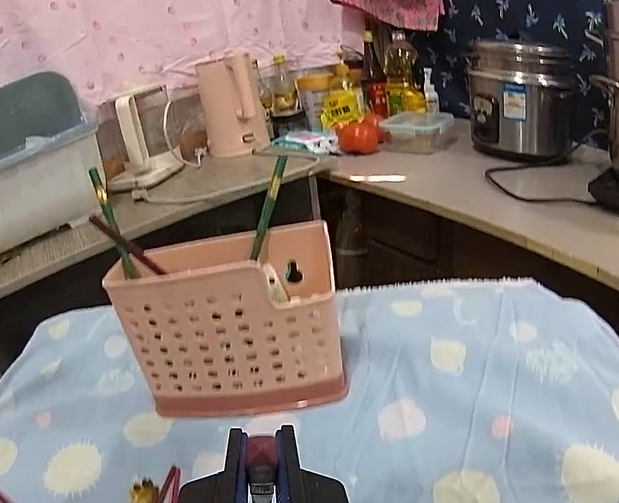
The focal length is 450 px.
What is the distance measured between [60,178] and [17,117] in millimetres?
259

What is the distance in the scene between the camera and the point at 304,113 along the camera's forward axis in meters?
1.193

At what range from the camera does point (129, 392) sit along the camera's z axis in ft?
1.418

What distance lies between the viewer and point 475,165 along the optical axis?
89.7 centimetres

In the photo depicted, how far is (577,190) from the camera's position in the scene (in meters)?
0.742

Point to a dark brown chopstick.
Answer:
(262,453)

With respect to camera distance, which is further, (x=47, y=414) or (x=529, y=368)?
(x=47, y=414)

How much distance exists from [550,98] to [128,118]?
0.870m

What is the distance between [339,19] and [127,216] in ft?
3.017

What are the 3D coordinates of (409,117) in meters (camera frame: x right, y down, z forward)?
(0.247, -0.332, 1.053)

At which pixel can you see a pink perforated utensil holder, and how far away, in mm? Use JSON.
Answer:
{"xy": [231, 339], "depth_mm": 358}

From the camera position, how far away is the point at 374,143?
1022mm

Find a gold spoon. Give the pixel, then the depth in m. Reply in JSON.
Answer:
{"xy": [140, 495], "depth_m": 0.303}

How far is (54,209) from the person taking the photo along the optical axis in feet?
2.412

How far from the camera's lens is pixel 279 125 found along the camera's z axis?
117.6cm

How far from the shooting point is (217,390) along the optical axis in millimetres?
380

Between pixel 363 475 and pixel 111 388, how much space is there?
291 mm

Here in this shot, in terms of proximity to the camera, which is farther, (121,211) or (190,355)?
(121,211)

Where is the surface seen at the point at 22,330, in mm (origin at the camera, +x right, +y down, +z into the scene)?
(-536, 130, 709)

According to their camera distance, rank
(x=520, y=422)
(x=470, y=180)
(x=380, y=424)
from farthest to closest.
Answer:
(x=470, y=180) → (x=380, y=424) → (x=520, y=422)
